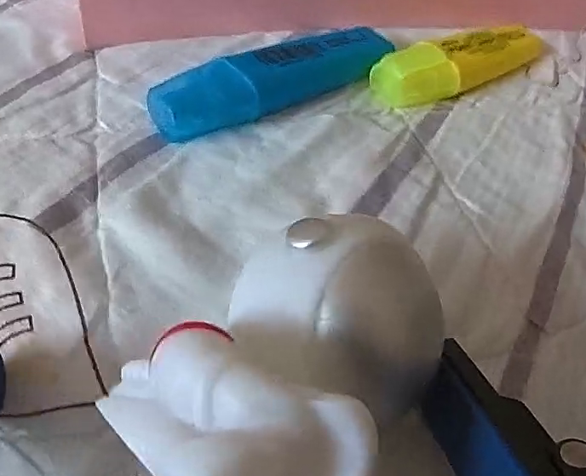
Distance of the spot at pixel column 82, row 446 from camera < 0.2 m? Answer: yes
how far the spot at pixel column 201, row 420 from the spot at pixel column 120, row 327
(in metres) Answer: 0.045 m
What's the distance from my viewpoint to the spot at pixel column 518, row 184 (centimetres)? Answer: 16.7 cm
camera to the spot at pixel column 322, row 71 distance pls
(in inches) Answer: 6.9 in
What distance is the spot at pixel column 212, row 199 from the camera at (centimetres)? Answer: 14.5 cm
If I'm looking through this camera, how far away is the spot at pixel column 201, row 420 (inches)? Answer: 3.1 in
